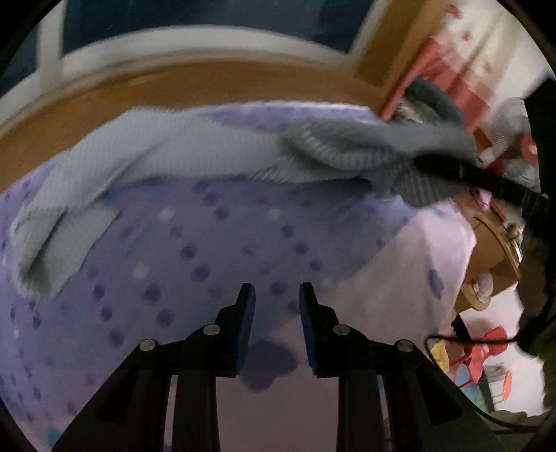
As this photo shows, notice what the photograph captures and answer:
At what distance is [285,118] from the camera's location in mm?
315

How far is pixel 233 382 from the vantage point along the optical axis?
117mm

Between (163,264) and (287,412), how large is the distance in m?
0.144

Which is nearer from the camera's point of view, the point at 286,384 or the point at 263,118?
the point at 286,384

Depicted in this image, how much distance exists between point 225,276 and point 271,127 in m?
0.236

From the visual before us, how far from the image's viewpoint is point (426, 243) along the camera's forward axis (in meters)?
0.245

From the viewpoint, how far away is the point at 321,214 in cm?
22.1

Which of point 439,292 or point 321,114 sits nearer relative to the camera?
point 439,292

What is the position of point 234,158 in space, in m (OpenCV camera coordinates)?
(-0.046, -0.080, 0.213)

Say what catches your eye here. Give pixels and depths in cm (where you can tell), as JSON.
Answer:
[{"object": "pink curtain", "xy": [448, 59]}, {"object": "fan", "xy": [521, 139]}, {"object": "sheet", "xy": [226, 243], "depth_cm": 17.4}, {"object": "garment", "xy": [181, 153], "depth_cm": 19.6}]

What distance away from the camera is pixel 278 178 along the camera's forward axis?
0.227m

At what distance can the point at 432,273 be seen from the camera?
8.63 inches

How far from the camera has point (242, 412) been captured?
0.345 feet

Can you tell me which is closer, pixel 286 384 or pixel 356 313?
pixel 286 384

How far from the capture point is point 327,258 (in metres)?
0.194

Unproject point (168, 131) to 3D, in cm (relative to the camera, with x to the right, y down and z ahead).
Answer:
(-12.5, -11.7, 20.2)

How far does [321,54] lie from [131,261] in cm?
55.4

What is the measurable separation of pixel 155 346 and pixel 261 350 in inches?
3.47
